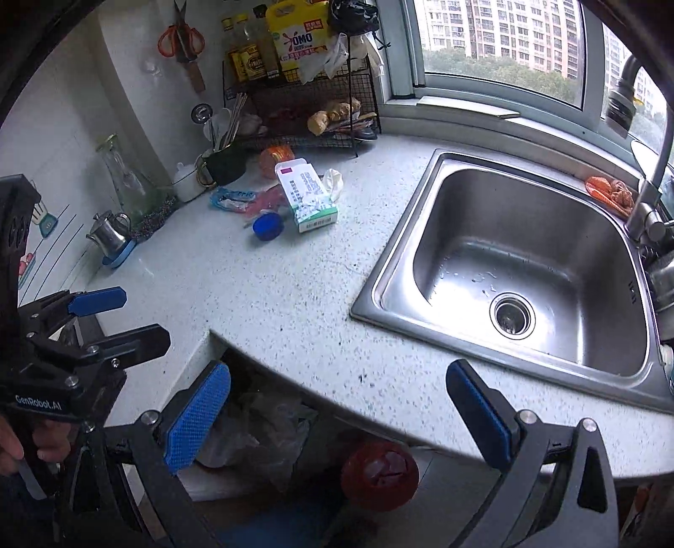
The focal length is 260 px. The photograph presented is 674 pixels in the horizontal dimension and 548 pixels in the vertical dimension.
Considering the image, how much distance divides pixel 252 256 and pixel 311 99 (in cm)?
43.5

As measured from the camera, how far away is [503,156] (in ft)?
1.32

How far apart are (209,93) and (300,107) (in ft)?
0.80

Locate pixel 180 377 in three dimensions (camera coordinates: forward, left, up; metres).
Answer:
(0.254, 0.191, -0.110)

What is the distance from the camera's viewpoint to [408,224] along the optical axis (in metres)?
0.32

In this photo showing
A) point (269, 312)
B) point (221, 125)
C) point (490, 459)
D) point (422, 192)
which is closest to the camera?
point (490, 459)

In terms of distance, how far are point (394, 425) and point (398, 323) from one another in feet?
0.31

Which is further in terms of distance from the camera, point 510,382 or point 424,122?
point 424,122

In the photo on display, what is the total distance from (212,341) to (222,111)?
493mm

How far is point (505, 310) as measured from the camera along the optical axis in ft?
1.34

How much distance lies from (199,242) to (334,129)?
33.6cm

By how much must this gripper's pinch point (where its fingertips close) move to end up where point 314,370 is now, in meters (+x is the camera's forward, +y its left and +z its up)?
(0.102, 0.024, -0.043)

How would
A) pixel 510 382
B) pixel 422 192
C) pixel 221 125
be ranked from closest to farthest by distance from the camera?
pixel 510 382 → pixel 422 192 → pixel 221 125

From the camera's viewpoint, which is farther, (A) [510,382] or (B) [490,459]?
(A) [510,382]

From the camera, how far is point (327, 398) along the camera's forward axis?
214 mm

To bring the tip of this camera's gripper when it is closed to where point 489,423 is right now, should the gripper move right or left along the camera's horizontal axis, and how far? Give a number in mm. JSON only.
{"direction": "right", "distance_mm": 50}

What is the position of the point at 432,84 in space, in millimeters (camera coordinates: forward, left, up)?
(444, -223, 475)

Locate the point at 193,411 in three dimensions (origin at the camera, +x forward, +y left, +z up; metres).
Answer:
(0.074, 0.052, -0.045)

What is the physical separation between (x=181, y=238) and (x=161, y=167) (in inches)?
9.31

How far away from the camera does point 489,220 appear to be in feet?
1.47

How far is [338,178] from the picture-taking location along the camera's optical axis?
1.217ft

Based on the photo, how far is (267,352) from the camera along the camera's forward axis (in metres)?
0.25

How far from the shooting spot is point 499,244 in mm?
474

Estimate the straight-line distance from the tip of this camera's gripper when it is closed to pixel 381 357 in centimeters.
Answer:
10.8

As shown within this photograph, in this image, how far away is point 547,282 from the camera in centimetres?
41.5

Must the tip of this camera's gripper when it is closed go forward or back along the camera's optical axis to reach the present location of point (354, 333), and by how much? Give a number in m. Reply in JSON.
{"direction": "forward", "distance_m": 0.117}

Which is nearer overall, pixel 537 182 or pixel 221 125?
pixel 537 182
